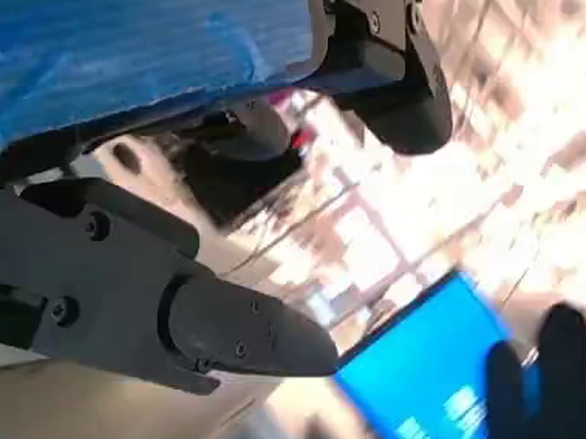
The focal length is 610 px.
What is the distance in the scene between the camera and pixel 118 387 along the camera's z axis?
68.31 inches

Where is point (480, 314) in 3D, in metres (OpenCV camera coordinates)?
(0.328, 0.167, 1.041)

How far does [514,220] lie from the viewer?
4.382 m

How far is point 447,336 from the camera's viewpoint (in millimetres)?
1032

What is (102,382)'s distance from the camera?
1.701m

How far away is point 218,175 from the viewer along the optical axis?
1.897 m

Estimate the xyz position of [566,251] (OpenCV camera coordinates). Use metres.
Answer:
(2.032, 0.235, 4.377)

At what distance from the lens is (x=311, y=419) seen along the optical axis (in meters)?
1.186

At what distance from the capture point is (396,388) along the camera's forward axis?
1.018 metres

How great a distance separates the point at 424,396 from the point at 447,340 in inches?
4.09

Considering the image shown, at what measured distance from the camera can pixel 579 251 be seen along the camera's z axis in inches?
172.52

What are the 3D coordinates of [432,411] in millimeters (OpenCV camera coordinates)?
(242, 334, 1028)

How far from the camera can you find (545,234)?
4.386m

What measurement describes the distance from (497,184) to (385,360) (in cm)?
370.8
